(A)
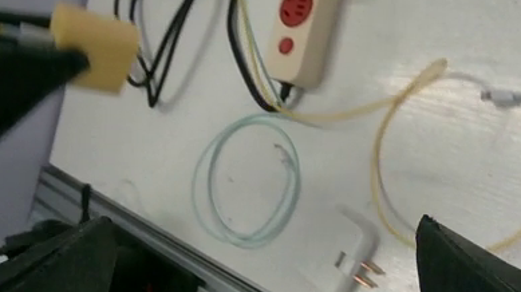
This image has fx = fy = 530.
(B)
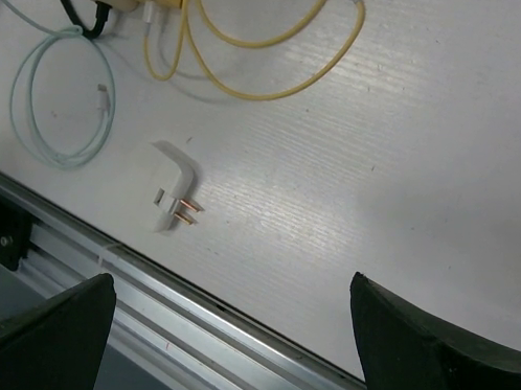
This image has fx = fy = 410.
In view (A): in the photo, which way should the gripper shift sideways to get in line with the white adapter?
right
